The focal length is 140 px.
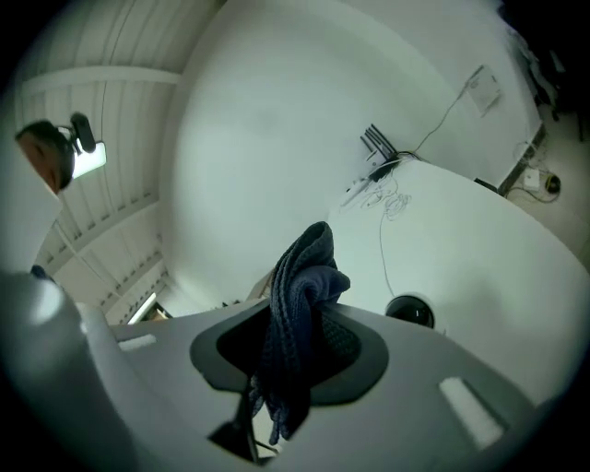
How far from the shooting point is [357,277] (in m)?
0.376

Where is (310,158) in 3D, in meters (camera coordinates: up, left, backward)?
(0.508, -0.119, -0.889)

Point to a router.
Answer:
(375, 146)

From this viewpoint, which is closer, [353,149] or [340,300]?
[340,300]

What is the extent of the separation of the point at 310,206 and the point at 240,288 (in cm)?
168.9

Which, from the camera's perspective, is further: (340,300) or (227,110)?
(227,110)

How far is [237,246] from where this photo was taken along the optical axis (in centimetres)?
152.0

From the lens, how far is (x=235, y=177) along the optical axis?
3.585ft

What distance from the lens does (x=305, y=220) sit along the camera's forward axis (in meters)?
1.142

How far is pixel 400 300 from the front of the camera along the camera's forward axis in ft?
0.444

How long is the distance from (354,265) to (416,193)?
313mm

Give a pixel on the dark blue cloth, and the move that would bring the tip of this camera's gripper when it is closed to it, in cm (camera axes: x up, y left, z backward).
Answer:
(309,267), offset (2.6, -1.9, 0.5)

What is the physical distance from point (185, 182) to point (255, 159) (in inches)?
36.38

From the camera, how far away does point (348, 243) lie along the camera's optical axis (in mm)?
545

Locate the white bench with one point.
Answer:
[479, 249]

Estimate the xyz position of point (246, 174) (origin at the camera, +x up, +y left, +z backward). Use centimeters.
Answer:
(46.7, 37.7, -105.8)

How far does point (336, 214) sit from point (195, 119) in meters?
1.446

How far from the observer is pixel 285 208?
1.132 meters

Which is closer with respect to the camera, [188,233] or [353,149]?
[353,149]

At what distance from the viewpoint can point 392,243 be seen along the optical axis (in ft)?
1.109
